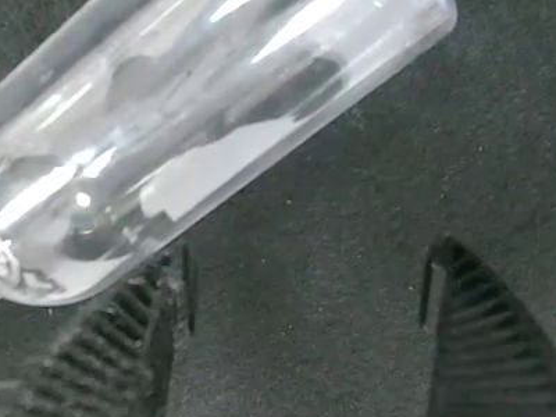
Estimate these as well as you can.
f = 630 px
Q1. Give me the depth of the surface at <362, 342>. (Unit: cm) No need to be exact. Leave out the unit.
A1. 17

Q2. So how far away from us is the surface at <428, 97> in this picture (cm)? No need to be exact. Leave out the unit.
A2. 14

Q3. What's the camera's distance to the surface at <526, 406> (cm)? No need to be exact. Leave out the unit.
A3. 9

